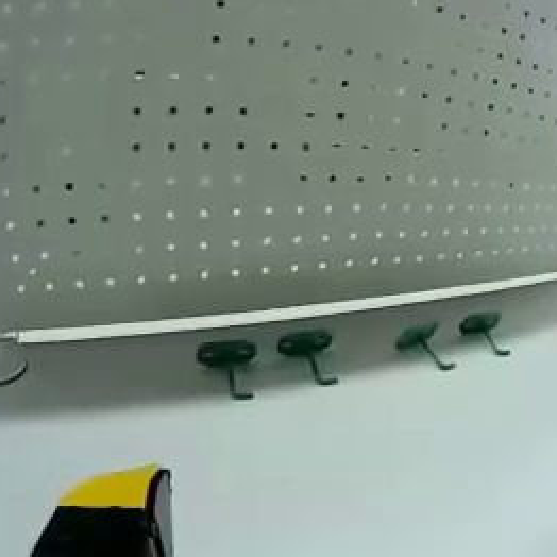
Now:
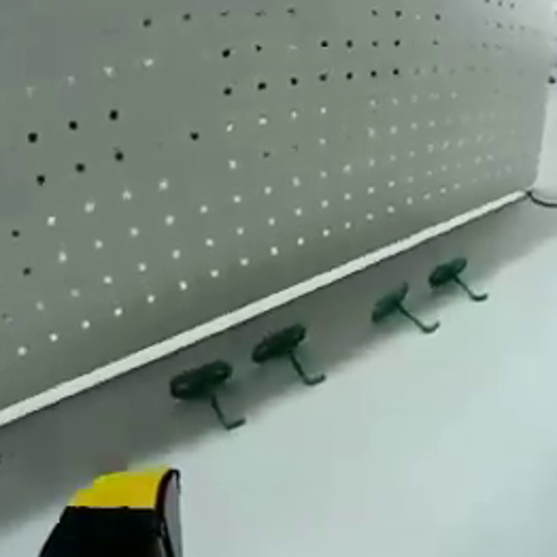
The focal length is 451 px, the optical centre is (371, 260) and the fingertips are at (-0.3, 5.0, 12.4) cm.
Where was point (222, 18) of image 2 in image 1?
[316, 50]
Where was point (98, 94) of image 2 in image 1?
[198, 89]
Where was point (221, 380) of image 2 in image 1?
[244, 359]
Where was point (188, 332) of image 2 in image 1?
[227, 315]
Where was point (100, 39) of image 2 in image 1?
[207, 43]
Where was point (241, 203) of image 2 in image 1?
[302, 214]
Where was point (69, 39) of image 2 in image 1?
[181, 36]
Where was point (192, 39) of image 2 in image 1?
[287, 62]
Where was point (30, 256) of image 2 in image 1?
[110, 207]
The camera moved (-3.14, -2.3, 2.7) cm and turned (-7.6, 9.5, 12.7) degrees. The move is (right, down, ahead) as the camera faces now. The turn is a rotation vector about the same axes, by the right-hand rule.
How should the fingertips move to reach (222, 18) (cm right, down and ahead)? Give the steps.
In image 1: (316, 50)
Lens distortion: too large to triangulate
Estimated depth ≈ 24.2 cm
Right of the camera ≈ -9.4 cm
Down from the camera ≈ -15.2 cm
Offset = (right, down, depth) - fingertips = (-9.4, -15.2, 24.2) - (-0.3, 5.0, 12.4) = (-9.1, -20.2, 11.8) cm
Between the fingers? no
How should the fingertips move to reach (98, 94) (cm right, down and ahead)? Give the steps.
In image 1: (198, 89)
Lens distortion: too large to triangulate
Estimated depth ≈ 21.1 cm
Right of the camera ≈ -15.7 cm
Down from the camera ≈ -9.5 cm
Offset = (right, down, depth) - fingertips = (-15.7, -9.5, 21.1) - (-0.3, 5.0, 12.4) = (-15.4, -14.5, 8.7) cm
Between the fingers? no
